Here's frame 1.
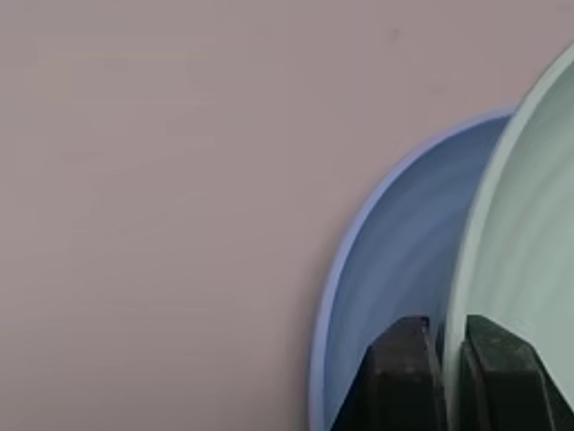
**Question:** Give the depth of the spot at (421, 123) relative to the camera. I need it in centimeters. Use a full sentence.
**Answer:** From where the picture was taken, the spot at (421, 123) is about 24.8 centimetres away.

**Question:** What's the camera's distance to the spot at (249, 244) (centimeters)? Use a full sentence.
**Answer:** From where the picture was taken, the spot at (249, 244) is about 20.9 centimetres away.

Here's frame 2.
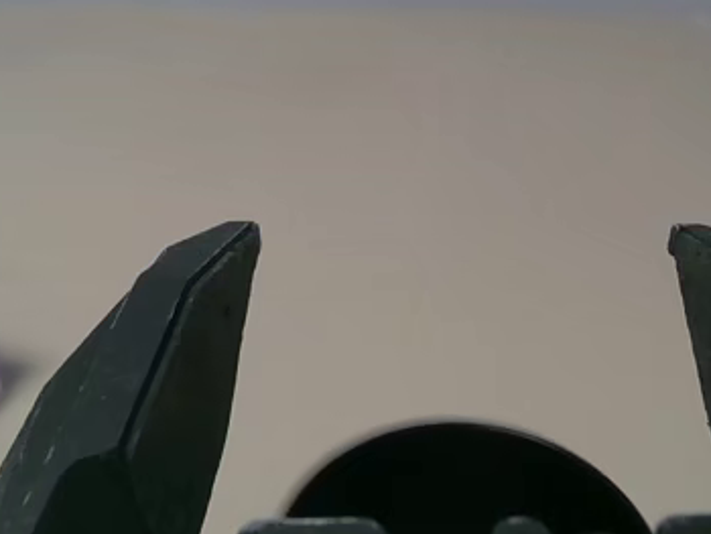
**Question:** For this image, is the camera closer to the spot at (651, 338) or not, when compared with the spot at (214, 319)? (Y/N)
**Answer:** N.

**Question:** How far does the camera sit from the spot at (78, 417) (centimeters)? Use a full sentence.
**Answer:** The spot at (78, 417) sits 8.3 centimetres from the camera.

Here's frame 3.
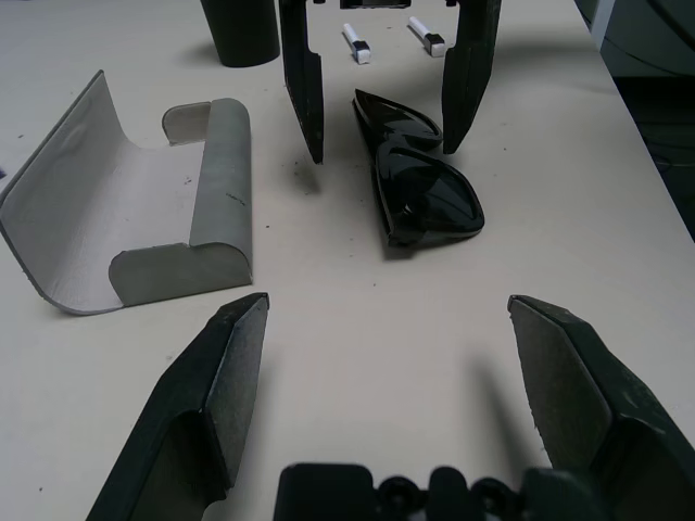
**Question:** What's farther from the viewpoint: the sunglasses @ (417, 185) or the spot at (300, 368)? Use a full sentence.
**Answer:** Checking the sunglasses @ (417, 185) against the spot at (300, 368), the farther from the camera turns out to be the sunglasses @ (417, 185).

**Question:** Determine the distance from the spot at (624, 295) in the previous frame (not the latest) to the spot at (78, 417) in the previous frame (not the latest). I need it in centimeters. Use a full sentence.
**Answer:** The straight-line distance between the spot at (624, 295) in the previous frame (not the latest) and the spot at (78, 417) in the previous frame (not the latest) is 44.0 centimetres.

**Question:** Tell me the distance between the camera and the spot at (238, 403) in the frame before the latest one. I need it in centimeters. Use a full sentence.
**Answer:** The image puts the spot at (238, 403) in the frame before the latest one at a depth of 40.1 centimetres.

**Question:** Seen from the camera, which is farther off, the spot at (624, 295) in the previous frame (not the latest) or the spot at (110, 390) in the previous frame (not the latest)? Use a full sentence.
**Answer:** Given the spot at (624, 295) in the previous frame (not the latest) and the spot at (110, 390) in the previous frame (not the latest), the farther one from the lens is the spot at (624, 295) in the previous frame (not the latest).

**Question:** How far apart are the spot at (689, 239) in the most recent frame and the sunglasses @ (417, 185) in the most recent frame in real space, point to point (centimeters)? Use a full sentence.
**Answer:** As the crow flies, the spot at (689, 239) in the most recent frame to the sunglasses @ (417, 185) in the most recent frame is 11.7 centimetres.

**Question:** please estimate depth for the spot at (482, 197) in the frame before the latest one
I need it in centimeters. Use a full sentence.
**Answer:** In camera coordinates, the spot at (482, 197) in the frame before the latest one has a depth of 58.6 centimetres.

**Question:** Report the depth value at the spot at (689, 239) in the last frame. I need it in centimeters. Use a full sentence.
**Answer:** Looking through the camera, the spot at (689, 239) in the last frame is about 17.8 centimetres away.

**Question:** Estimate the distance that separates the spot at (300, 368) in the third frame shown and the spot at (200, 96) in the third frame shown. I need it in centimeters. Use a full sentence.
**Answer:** A straight line from the spot at (300, 368) in the third frame shown to the spot at (200, 96) in the third frame shown would be 29.7 centimetres long.

